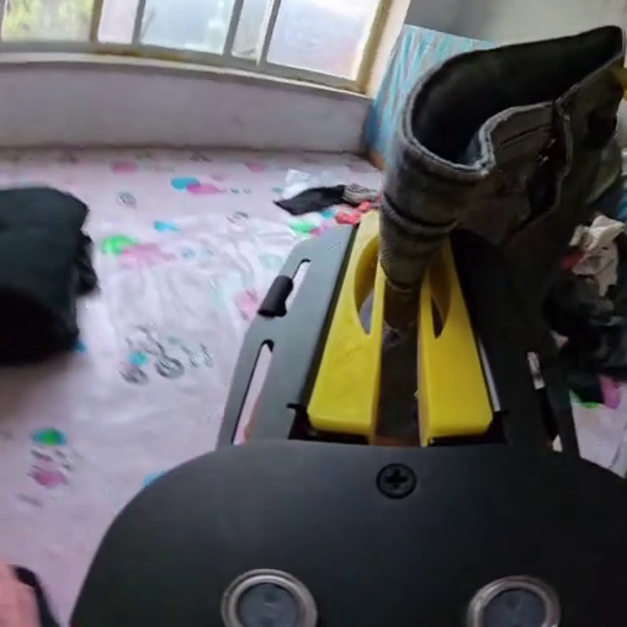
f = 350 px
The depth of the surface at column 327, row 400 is 7.3cm.
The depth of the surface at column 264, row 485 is 5.7cm.
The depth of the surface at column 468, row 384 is 6.9cm.
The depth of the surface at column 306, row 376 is 7.7cm.
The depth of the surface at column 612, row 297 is 99.4cm.
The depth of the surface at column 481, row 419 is 6.4cm.
